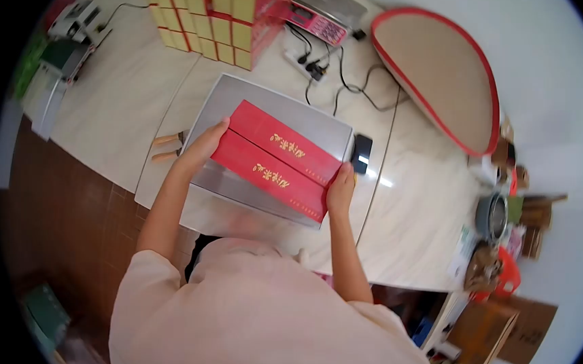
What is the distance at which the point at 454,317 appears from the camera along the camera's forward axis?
2.694 feet

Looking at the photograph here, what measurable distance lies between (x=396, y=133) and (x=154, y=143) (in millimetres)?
879

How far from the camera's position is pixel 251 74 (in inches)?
25.00

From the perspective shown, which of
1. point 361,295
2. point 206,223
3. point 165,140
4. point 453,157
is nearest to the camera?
point 361,295

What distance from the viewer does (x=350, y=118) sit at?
2.293 ft

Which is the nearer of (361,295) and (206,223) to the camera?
(361,295)

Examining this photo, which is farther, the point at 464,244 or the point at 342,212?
the point at 464,244

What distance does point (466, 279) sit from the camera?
0.84 m

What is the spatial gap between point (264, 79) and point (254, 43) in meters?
0.16

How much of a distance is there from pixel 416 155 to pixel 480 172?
0.52 m

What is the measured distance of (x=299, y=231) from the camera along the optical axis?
630mm

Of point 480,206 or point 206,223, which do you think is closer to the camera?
point 206,223

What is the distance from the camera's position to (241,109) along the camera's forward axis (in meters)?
0.38

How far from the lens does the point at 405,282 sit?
2.434 feet

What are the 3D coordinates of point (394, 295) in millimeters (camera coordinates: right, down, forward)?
(871, 997, 1464)

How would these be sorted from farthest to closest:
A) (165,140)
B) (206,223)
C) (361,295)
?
(206,223), (165,140), (361,295)

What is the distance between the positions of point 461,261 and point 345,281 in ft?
3.25

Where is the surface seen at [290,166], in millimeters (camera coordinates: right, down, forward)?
(-2, -30, 405)

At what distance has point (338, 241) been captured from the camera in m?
0.39

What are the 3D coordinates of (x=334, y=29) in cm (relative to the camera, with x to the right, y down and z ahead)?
(15.0, -59.0, 63.6)

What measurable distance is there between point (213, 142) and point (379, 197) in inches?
23.98

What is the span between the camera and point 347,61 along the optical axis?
71.7 cm

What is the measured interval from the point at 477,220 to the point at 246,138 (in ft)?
4.22
